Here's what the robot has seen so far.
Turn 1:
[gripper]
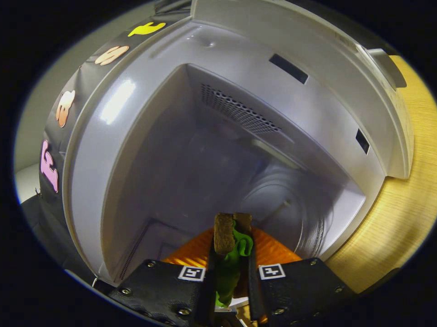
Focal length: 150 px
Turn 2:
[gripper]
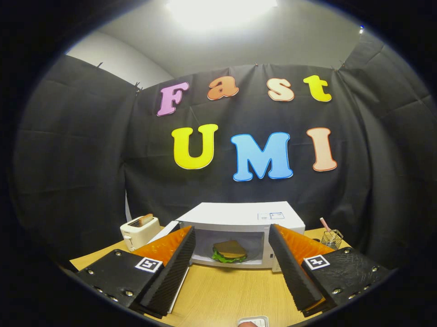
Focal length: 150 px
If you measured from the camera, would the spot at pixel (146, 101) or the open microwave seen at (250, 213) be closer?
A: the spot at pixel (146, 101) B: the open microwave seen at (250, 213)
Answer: B: the open microwave seen at (250, 213)
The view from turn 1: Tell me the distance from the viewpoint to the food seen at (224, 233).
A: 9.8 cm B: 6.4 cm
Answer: A: 9.8 cm
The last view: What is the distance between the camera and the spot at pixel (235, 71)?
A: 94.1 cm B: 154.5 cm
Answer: A: 94.1 cm
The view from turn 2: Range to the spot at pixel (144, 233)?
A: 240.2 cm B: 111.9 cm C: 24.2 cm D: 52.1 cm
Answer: D: 52.1 cm
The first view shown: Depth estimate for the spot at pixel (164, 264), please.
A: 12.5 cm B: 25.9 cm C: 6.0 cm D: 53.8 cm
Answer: C: 6.0 cm
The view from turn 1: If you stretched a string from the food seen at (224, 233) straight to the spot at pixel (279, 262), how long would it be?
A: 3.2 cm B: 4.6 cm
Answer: B: 4.6 cm
